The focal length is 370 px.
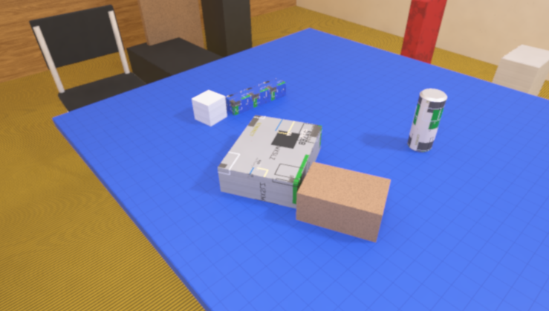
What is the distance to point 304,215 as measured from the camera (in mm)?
658

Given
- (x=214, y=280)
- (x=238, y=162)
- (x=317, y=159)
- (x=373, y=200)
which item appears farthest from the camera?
(x=317, y=159)

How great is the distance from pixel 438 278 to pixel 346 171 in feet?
0.74

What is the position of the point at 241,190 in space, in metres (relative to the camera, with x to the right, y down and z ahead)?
(-0.066, 0.069, 0.716)

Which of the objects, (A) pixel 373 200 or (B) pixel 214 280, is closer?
(B) pixel 214 280

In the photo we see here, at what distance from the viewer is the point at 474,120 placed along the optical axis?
0.94 meters

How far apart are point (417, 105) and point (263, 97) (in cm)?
40.3

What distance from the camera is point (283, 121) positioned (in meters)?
0.83

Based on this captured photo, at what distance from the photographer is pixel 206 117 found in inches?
36.39

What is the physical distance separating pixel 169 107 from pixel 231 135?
23.8 cm

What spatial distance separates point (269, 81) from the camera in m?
1.04

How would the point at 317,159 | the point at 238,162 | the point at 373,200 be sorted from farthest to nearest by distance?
the point at 317,159 → the point at 238,162 → the point at 373,200

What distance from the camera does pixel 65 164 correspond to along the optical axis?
7.336 ft

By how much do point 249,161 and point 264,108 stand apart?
1.070ft

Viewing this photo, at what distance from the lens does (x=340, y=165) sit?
0.80 metres

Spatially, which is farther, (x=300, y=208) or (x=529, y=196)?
(x=529, y=196)

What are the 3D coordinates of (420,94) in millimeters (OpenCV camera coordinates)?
(304, -127, 775)

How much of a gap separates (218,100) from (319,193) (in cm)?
41.8

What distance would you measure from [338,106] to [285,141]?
0.30 m

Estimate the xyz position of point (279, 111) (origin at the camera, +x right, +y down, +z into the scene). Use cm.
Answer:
(1.4, -11.9, 98.9)

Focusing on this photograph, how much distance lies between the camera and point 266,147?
2.450 feet

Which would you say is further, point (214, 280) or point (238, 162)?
point (238, 162)

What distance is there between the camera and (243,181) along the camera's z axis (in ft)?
2.29
